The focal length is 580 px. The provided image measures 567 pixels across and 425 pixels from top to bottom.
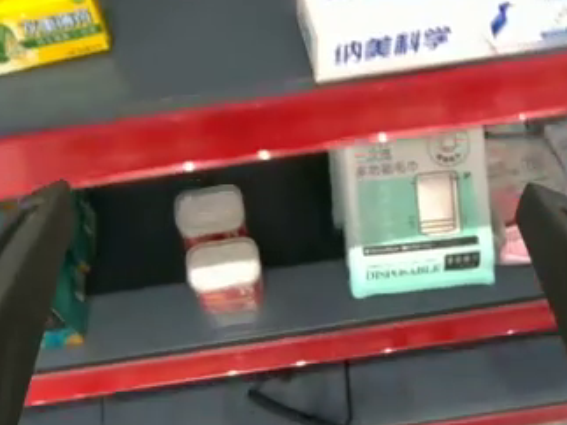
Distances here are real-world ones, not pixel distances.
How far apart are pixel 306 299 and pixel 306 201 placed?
146 millimetres

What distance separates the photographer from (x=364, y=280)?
68.1 centimetres

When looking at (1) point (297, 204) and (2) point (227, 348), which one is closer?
(2) point (227, 348)

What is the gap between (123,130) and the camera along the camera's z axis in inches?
13.80

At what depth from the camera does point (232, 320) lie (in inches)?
27.07

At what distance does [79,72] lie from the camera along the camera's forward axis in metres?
0.37

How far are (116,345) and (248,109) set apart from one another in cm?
42.6

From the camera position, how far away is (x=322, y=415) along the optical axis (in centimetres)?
96.9

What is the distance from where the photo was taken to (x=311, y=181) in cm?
79.1

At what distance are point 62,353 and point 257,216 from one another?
0.30m

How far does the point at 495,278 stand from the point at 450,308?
0.07 meters

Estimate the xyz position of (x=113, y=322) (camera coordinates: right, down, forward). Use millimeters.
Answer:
(-208, 135, 688)

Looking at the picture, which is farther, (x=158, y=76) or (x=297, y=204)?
(x=297, y=204)

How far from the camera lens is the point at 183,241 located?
2.457 feet

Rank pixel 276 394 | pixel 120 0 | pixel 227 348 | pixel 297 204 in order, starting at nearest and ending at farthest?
pixel 120 0
pixel 227 348
pixel 297 204
pixel 276 394

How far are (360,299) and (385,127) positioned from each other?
361 mm

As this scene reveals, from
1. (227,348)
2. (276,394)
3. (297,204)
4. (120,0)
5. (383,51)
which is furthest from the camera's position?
(276,394)

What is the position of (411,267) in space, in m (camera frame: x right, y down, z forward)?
(0.151, 0.066, 0.685)

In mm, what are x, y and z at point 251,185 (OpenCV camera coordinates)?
(-44, -36, 789)

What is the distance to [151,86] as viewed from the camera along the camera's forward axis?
0.36 metres

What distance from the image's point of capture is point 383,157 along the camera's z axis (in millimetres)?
678

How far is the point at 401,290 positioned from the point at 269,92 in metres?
0.41

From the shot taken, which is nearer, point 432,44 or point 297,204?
point 432,44
